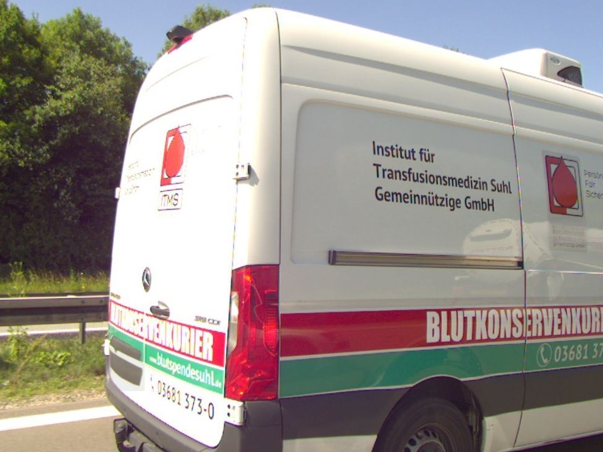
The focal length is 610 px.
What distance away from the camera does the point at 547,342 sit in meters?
3.86

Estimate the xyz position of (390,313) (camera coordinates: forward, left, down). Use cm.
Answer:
(309, -44, 42)

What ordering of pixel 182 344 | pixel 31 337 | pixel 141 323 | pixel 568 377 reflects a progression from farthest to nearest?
1. pixel 568 377
2. pixel 182 344
3. pixel 141 323
4. pixel 31 337

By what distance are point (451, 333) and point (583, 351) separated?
123 cm

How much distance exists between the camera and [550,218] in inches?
150

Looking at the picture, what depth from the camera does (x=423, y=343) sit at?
10.6 feet

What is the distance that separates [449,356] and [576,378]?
1.28 meters

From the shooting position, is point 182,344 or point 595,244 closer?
point 182,344

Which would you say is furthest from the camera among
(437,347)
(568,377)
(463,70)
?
(568,377)

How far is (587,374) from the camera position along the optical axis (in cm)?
397

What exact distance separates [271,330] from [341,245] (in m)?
0.66

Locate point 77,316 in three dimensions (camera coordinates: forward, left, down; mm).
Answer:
(2198, 844, 327)

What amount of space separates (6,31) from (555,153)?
3224 mm

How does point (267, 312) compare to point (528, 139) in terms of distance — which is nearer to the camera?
point (267, 312)

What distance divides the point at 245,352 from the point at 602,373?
2.65 metres

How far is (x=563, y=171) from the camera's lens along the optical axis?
415 centimetres

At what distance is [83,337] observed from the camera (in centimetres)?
221

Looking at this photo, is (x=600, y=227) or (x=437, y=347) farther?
(x=600, y=227)

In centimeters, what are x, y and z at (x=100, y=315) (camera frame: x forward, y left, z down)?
(226, 77, 33)

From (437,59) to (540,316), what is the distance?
1.60m

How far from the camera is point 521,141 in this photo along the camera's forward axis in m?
3.84

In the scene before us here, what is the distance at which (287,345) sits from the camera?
2.60m

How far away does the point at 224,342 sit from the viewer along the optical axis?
97.0 inches
